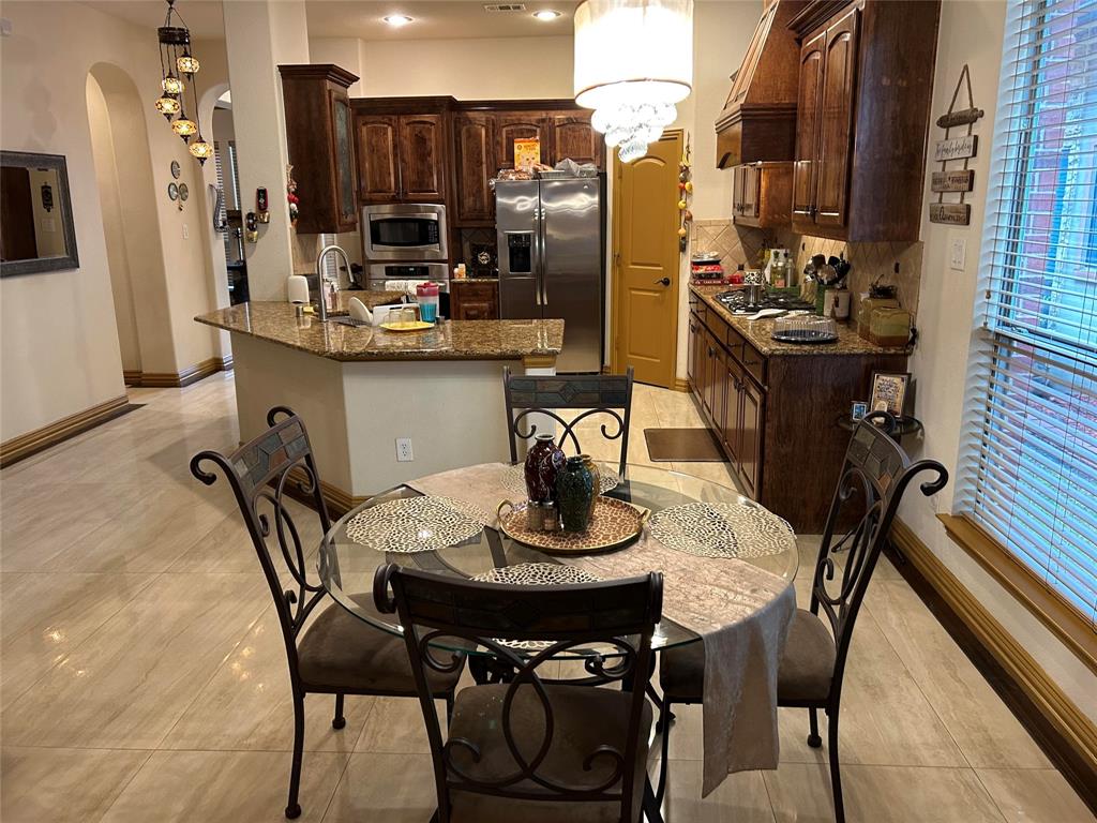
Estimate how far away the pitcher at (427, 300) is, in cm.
481.2
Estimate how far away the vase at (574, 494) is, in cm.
211.7
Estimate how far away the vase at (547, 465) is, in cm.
215.1
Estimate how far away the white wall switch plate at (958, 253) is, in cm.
324.2
